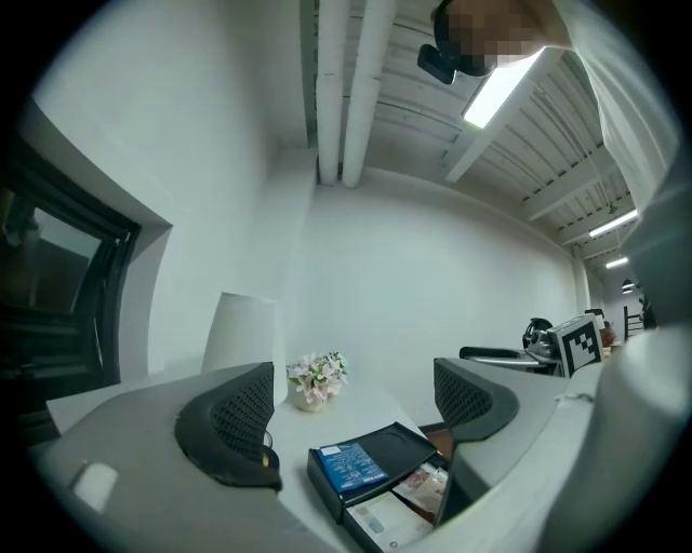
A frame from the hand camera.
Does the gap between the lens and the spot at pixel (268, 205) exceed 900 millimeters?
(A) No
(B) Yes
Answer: (B) Yes
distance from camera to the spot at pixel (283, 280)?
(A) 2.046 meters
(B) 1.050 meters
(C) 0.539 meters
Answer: (B) 1.050 meters
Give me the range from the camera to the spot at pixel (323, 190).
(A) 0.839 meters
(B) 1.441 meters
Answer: (B) 1.441 meters
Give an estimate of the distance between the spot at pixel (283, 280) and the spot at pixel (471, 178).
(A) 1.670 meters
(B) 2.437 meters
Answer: (B) 2.437 meters
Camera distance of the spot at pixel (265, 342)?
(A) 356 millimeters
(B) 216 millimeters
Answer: (B) 216 millimeters
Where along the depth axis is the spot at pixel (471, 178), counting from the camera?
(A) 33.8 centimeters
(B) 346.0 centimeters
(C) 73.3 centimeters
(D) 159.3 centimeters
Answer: (D) 159.3 centimeters
